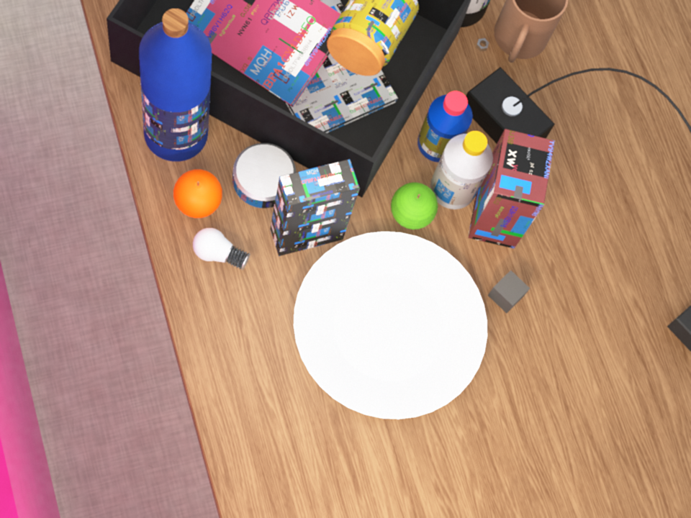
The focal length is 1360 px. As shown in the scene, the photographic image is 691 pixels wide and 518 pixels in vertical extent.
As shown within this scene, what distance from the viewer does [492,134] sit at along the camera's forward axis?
1.911 meters

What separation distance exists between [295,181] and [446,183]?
24.7cm

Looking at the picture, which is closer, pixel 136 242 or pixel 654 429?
pixel 654 429

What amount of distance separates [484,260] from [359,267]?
0.575ft

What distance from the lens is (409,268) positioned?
183.4cm

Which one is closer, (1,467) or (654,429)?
(1,467)

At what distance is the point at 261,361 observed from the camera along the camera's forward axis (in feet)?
5.825

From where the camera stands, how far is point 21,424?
182.3 centimetres

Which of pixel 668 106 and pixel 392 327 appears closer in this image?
pixel 392 327

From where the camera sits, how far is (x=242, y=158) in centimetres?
183.0

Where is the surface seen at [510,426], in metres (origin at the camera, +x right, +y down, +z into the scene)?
(0.217, 0.220, 1.785)

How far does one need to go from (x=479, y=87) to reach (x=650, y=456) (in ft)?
1.816

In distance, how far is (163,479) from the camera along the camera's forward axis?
231.0 cm

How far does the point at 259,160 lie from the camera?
6.012 feet

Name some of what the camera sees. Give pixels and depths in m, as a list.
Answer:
- jar (370,33): 1.769 m
- bottle (443,124): 1.807 m

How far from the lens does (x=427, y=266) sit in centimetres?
183.4

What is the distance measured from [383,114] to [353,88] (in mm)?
55

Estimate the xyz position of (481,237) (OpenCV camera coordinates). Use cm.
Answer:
(18.6, -2.9, 185.6)
